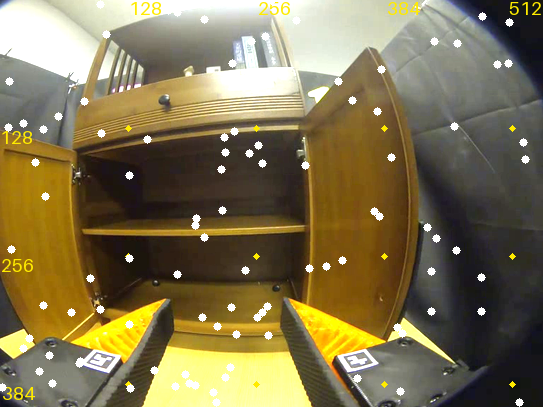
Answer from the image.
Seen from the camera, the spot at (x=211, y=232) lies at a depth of 41.6 cm.
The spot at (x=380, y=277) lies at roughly 19.3 cm from the camera.
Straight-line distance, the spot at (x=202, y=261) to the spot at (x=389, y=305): 71.0 cm.
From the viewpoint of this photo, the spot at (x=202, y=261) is 76.7 cm away.
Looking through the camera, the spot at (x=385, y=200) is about 18.9 cm away.
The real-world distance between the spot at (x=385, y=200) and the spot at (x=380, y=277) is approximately 8.2 cm.
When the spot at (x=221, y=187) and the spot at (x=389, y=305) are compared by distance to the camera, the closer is the spot at (x=389, y=305).
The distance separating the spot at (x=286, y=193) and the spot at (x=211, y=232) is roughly 35.1 cm.
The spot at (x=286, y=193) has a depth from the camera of 71.2 cm.
